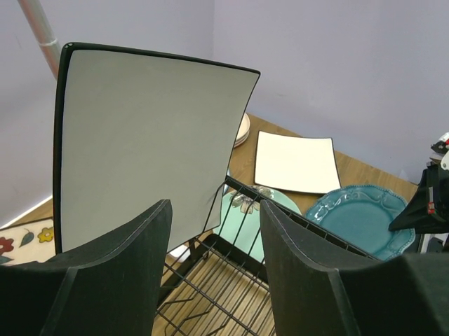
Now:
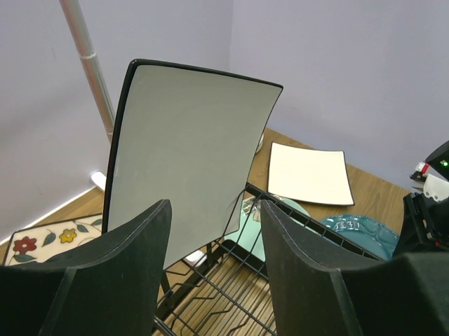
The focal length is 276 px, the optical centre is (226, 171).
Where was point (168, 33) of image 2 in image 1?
[146, 18]
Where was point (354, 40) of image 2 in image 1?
[341, 22]
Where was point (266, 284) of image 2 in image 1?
[254, 277]
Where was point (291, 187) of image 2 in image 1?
[279, 177]
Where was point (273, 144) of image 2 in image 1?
[260, 133]
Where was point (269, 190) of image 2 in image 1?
[256, 181]
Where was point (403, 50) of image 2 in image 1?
[390, 31]
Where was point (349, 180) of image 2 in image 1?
[337, 167]
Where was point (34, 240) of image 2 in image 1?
[11, 240]
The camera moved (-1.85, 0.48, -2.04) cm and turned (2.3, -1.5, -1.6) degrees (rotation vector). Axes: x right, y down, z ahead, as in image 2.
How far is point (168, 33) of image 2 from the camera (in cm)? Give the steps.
In image 1: (146, 18)
Lens distortion: small
With the camera's turn undone = (146, 18) rotated by (-2.3, 1.5, 1.6) degrees = (159, 31)
Shift in x = 159 − 168 = -9 px, too small to triangulate
Depth ≈ 68.0 cm
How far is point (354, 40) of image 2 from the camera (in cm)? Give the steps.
In image 1: (341, 22)
Lens distortion: small
With the camera's turn undone = (341, 22) rotated by (-2.3, 1.5, 1.6) degrees = (351, 38)
Shift in x = 351 − 354 = -3 px, too small to triangulate
Depth ≈ 68.3 cm
